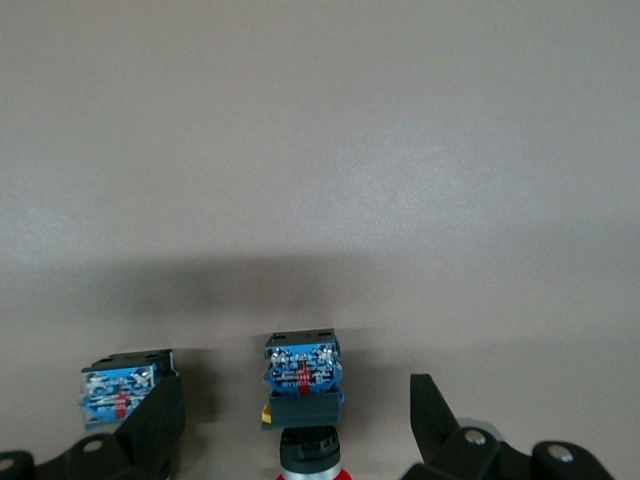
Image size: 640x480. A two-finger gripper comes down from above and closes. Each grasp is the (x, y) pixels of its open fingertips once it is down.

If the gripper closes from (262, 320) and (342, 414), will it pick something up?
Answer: Yes

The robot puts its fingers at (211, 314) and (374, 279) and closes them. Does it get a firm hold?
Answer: No

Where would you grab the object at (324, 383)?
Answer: [[247, 374], [362, 365]]

